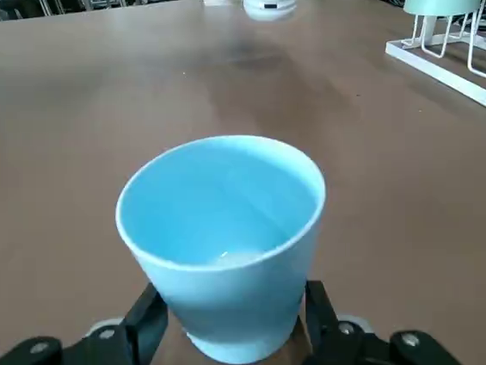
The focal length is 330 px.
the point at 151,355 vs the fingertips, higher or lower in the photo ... lower
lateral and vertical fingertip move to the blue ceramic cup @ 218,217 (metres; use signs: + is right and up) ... -0.010, 0.033
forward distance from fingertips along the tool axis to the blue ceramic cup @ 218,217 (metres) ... 0.010
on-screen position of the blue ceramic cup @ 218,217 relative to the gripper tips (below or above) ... above
